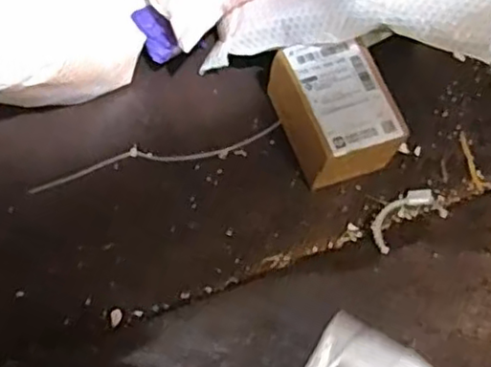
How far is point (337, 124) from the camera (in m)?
0.640
